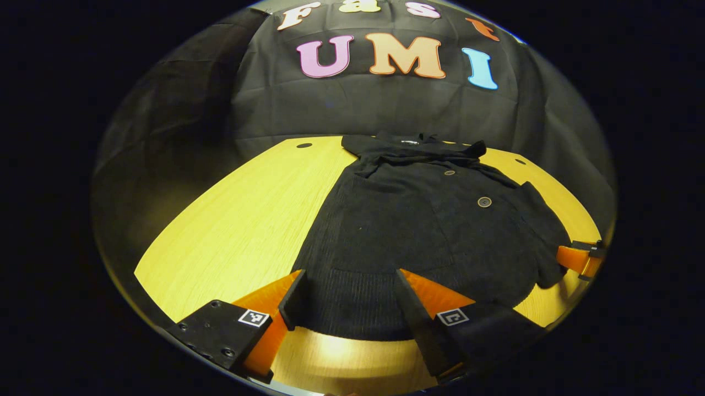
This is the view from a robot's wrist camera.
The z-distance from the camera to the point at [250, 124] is 0.732 meters.
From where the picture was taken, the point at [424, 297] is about 0.089 meters away.
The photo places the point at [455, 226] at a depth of 0.178 meters.
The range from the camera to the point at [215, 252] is 0.153 meters.
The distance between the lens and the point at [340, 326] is 0.097 meters.
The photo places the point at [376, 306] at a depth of 0.112 meters.
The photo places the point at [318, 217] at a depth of 0.209 meters.
